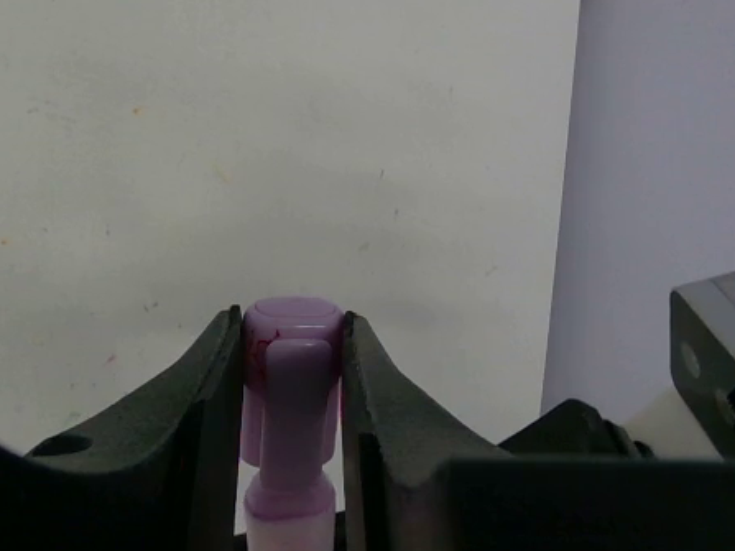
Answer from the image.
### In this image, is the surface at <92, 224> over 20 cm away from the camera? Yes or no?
yes

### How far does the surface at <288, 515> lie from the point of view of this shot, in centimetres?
Depth: 16.8 cm.

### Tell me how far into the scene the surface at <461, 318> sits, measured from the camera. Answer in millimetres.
Roughly 621 mm.

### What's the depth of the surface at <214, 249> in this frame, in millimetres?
It's roughly 427 mm from the lens.

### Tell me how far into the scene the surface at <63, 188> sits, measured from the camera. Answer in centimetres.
I'd say 35.3 cm.

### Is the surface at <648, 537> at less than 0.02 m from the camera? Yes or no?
no

